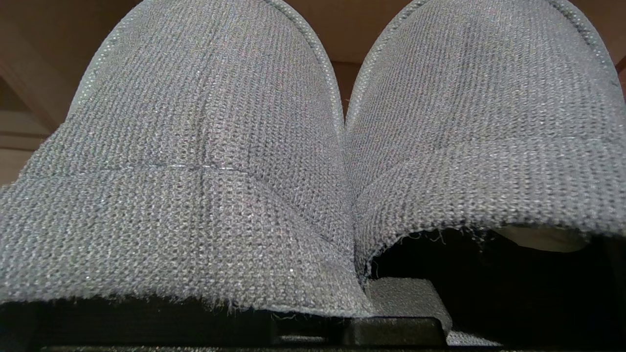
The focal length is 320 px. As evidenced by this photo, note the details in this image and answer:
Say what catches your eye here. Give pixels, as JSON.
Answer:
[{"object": "slippers", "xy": [313, 161]}]

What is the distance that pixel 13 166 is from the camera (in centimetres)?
79.9
